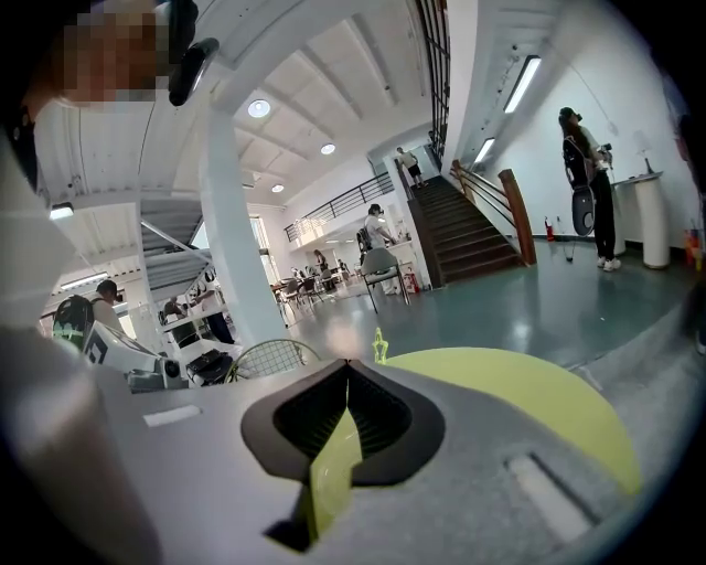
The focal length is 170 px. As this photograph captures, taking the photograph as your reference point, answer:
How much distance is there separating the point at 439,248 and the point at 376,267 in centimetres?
137.2

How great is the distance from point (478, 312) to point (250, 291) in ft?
5.736

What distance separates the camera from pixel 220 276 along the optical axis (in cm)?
87.8

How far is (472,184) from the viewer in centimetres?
275.8

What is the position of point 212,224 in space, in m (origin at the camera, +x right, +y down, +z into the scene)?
(-0.850, -0.331, 0.818)

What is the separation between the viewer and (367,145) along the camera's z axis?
541.9 centimetres

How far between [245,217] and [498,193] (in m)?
3.234

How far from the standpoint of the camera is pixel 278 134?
14.384 ft

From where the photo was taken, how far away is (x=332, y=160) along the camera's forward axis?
608.2 centimetres

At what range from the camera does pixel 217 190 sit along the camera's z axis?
809mm

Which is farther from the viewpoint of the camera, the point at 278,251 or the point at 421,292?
the point at 278,251

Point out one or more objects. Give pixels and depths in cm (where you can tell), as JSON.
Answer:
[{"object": "stairs", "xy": [469, 226], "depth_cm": 253.0}, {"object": "star stick", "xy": [380, 344]}]

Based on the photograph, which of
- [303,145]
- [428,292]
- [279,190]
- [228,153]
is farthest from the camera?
[279,190]

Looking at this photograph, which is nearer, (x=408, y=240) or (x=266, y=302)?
(x=266, y=302)

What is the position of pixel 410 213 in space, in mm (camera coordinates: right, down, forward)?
(815, -897, 2137)

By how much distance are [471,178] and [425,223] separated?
231.3cm

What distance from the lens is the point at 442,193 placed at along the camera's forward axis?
3.838m

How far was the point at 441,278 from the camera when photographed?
6.937ft
